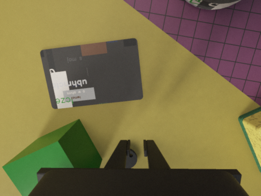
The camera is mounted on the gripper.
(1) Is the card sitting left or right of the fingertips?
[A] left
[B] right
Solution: [A] left
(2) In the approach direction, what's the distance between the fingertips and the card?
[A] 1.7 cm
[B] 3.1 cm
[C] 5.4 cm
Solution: [A] 1.7 cm
